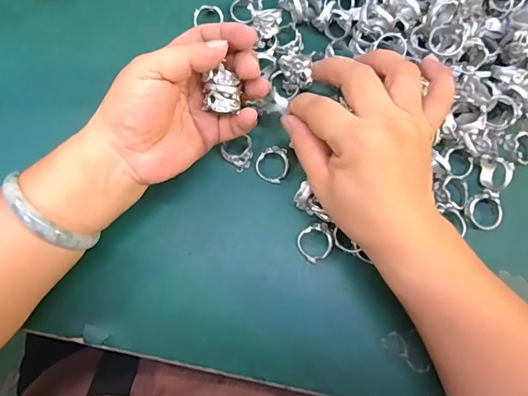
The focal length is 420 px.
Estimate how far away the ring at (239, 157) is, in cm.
32.4
